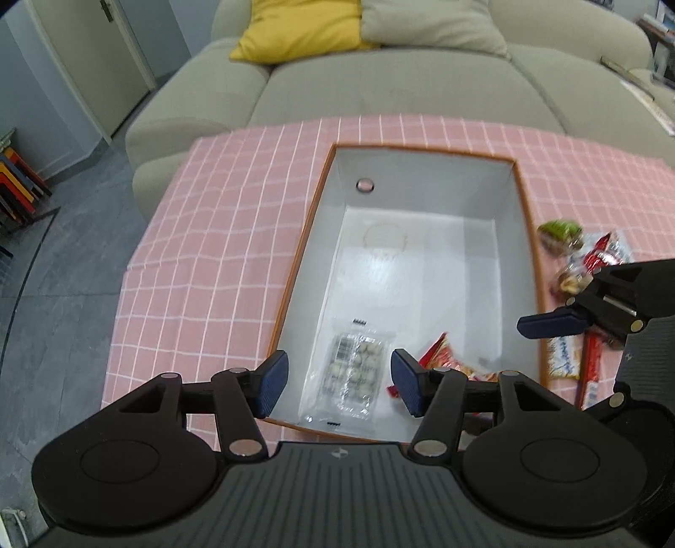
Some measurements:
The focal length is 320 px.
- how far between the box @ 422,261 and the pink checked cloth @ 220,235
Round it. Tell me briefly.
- The estimated distance from the pink checked cloth @ 220,235 to the box @ 422,261 is 0.29 m.
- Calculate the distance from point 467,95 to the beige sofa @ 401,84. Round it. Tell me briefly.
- Measured point to point, point 467,95 and the beige sofa @ 401,84 are 0.15 m apart.
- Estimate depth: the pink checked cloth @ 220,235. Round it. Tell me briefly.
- The depth of the pink checked cloth @ 220,235 is 0.44 m.
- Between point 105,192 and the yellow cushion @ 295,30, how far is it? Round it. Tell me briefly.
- Between the yellow cushion @ 295,30 and point 105,192, the distance is 1.33 m.
